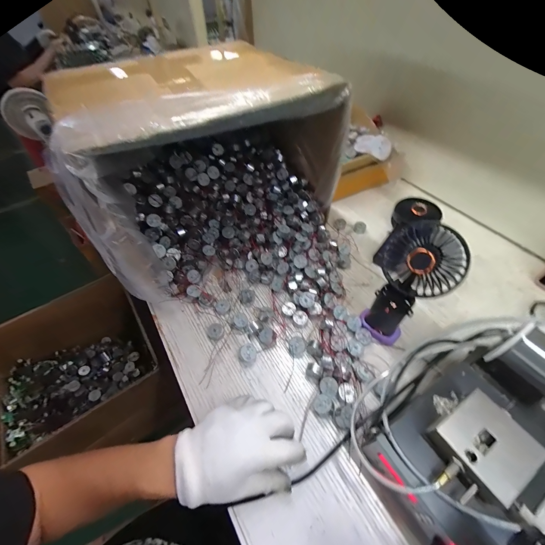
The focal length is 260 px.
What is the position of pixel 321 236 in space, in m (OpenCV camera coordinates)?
(0.097, -0.071, 0.504)

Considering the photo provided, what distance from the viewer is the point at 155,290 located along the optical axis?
15.74 inches

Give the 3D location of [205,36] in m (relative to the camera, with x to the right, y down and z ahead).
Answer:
(-0.222, -0.777, 0.847)

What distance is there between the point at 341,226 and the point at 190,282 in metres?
0.319

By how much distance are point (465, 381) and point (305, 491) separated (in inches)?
8.40

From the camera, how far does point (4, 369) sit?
0.556m

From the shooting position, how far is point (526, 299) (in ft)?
1.356

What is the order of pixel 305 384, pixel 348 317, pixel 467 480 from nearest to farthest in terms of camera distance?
pixel 467 480 < pixel 305 384 < pixel 348 317

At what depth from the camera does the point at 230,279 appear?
0.462 metres

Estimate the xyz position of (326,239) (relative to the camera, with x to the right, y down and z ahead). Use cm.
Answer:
(10.6, -6.4, 50.4)

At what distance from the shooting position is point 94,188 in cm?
26.2

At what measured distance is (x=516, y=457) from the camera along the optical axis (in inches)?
8.62

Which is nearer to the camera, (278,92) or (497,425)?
(497,425)

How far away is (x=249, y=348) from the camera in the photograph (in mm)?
372

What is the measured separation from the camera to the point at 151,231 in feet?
1.435

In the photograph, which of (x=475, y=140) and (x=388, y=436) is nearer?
(x=388, y=436)

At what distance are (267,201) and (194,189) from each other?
14.7 cm

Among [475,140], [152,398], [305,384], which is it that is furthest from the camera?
[475,140]

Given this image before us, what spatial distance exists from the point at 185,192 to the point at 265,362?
1.168ft

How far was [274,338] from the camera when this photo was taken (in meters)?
0.380

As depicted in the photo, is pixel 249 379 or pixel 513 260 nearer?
pixel 249 379

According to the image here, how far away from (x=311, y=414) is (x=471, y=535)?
167mm
